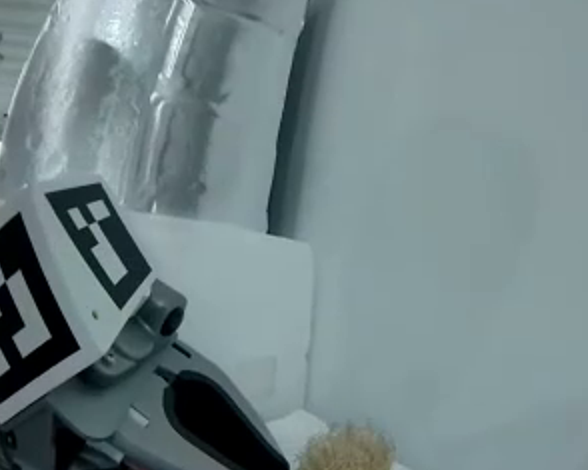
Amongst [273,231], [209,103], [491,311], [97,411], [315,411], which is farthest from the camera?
[273,231]

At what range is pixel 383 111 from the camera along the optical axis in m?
0.405

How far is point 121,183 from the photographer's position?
0.361m

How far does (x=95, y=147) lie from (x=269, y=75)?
26.4 cm

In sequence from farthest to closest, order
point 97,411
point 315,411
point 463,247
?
point 315,411 > point 463,247 > point 97,411

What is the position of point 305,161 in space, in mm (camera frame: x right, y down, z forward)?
(16, -120, 513)

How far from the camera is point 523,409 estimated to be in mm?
179

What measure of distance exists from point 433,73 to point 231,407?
0.417 meters

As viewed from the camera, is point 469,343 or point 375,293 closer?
point 469,343

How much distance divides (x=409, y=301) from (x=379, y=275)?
0.168 feet

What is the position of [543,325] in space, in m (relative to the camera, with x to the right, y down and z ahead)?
(0.206, 0.061, 0.192)

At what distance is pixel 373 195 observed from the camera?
0.380 meters

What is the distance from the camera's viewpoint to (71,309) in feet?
0.284

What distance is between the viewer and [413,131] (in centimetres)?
35.8

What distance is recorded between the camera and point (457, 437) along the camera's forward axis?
8.43 inches

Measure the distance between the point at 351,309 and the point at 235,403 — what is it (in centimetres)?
22.2

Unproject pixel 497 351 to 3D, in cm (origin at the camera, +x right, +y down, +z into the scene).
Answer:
(18.0, 9.3, 21.6)

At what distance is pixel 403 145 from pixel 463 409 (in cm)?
30.7

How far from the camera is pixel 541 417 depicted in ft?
0.539

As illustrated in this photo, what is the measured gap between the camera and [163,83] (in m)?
0.397

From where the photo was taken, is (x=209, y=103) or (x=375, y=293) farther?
(x=209, y=103)

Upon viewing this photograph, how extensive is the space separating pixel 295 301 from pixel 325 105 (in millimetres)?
323
